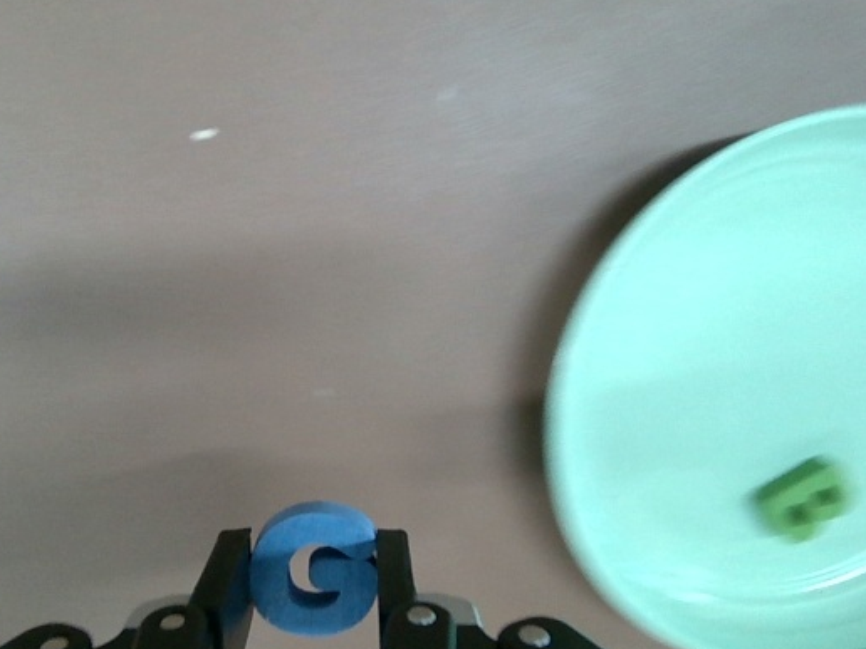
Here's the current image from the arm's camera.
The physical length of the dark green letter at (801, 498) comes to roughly 3.2 centimeters.
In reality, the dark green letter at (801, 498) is 2.2 centimeters wide.
